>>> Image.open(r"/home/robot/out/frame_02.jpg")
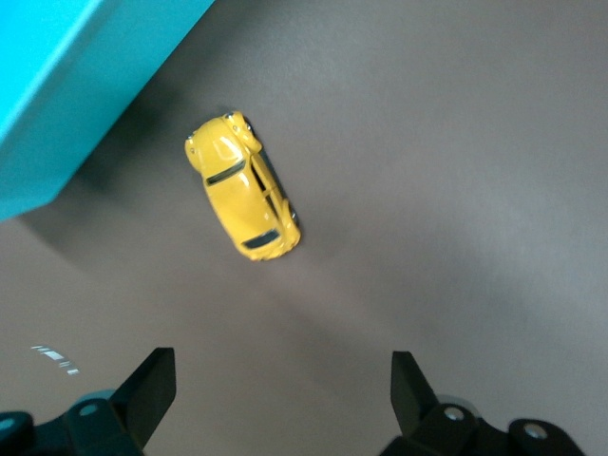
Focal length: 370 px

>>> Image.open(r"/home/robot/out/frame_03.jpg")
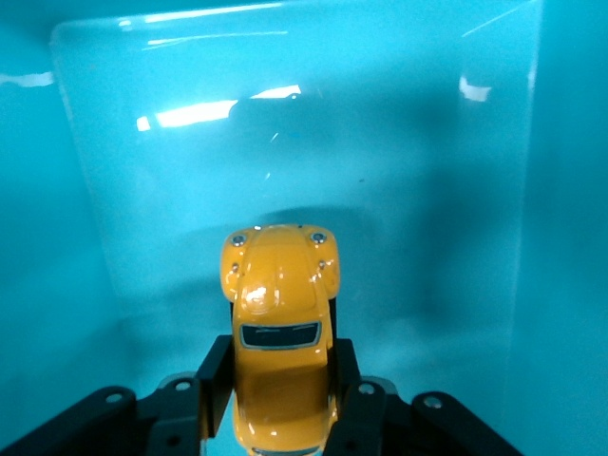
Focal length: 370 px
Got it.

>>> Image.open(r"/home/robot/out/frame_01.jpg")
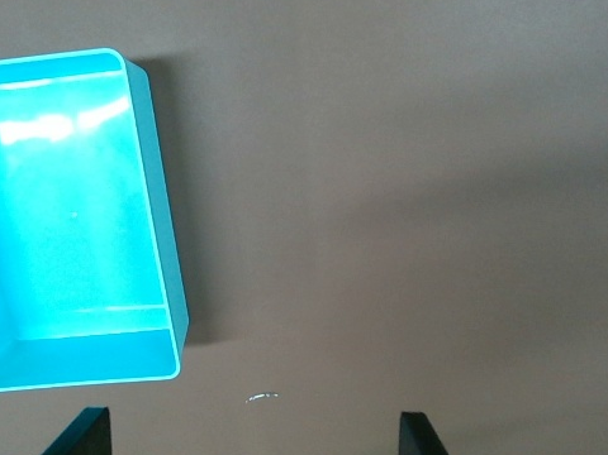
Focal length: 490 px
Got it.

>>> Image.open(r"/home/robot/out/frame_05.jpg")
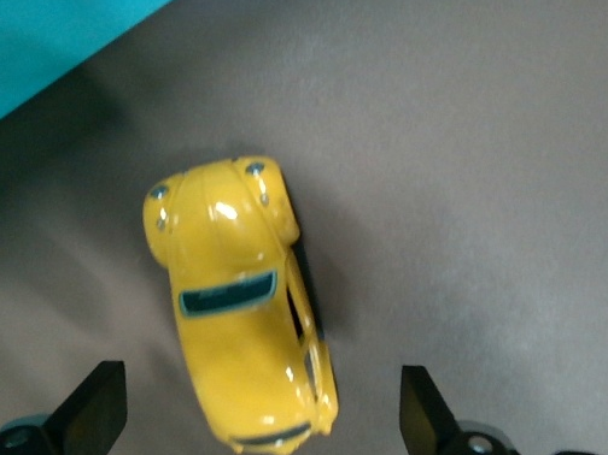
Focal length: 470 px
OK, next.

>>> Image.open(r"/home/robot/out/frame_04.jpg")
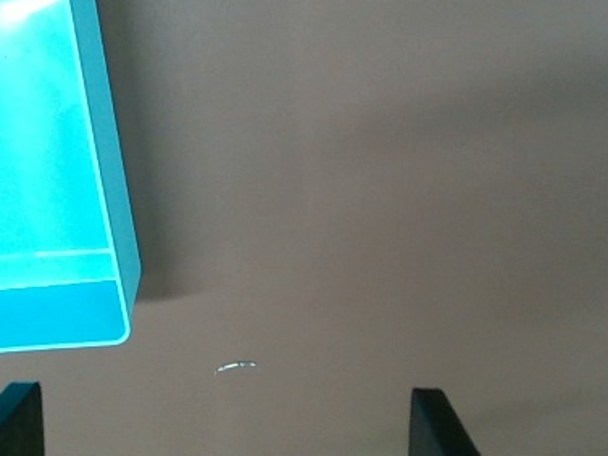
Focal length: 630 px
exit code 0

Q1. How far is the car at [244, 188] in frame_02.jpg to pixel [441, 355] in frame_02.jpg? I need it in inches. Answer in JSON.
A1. {"answer_in": 8.1}

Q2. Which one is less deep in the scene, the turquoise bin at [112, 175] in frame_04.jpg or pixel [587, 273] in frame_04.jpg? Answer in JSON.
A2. {"answer": "turquoise bin at [112, 175] in frame_04.jpg"}

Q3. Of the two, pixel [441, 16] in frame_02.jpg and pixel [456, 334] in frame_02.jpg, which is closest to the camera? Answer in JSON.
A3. {"answer": "pixel [441, 16] in frame_02.jpg"}

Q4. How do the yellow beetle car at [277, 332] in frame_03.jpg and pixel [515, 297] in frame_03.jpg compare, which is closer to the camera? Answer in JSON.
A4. {"answer": "yellow beetle car at [277, 332] in frame_03.jpg"}

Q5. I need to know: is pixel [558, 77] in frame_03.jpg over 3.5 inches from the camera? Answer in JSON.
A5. {"answer": true}

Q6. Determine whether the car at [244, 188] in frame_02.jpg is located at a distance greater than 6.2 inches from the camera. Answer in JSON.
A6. {"answer": true}

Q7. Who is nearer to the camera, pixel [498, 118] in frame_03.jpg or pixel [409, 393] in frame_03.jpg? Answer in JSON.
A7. {"answer": "pixel [498, 118] in frame_03.jpg"}

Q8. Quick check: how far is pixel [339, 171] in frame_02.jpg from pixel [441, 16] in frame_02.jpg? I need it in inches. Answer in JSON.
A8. {"answer_in": 4.6}

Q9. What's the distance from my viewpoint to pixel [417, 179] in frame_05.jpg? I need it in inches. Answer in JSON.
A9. {"answer_in": 6.5}

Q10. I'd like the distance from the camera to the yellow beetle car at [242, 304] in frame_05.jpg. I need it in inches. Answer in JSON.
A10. {"answer_in": 5.6}

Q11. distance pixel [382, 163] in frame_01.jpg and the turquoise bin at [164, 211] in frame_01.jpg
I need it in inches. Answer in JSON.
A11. {"answer_in": 9.5}

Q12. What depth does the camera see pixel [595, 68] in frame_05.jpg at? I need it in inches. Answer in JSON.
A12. {"answer_in": 6.2}

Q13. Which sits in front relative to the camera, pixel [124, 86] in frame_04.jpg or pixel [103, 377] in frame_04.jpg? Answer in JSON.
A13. {"answer": "pixel [124, 86] in frame_04.jpg"}

